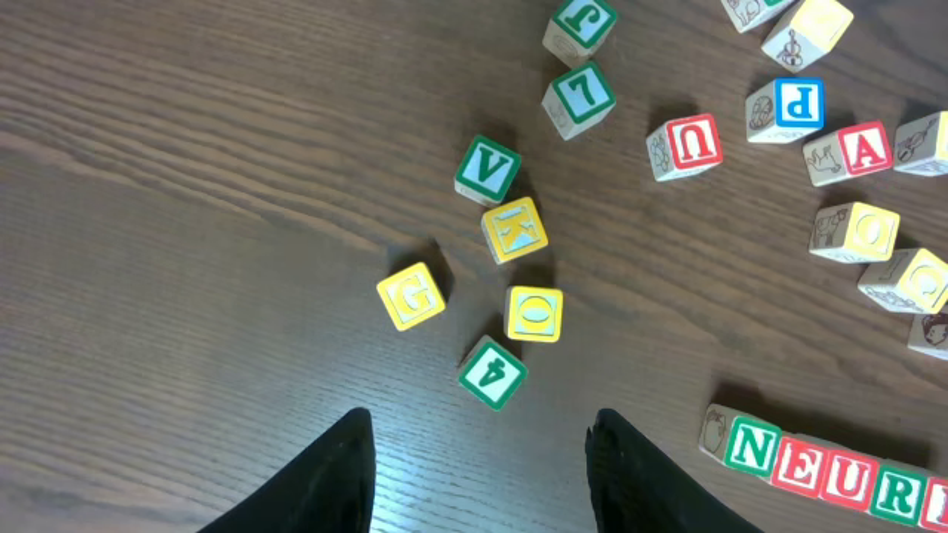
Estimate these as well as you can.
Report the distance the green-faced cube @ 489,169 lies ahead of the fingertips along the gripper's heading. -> Moving straight along its axis, the tool tip reaches the level of the green-faced cube @ 489,169 after 201 mm.
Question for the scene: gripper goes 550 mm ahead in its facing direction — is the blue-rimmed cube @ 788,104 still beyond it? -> no
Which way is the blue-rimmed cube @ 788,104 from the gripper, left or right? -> To reach the blue-rimmed cube @ 788,104, the hand has to go right.
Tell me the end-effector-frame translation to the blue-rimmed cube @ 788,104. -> The fingertips will meet the blue-rimmed cube @ 788,104 after a gripper-frame move of 186 mm right, 34 mm up and 228 mm forward.
